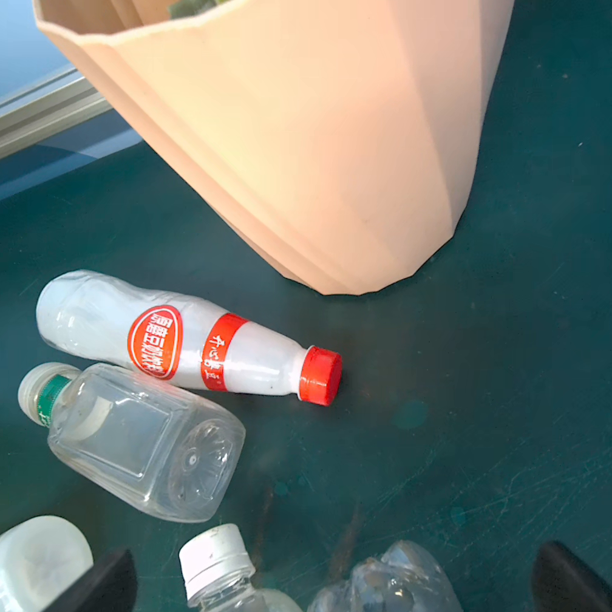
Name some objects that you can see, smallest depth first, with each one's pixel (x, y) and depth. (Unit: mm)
1. beige plastic bin: [339, 139]; 149 mm
2. clear plastic bottle: [171, 453]; 198 mm
3. white plastic bottle: [185, 341]; 240 mm

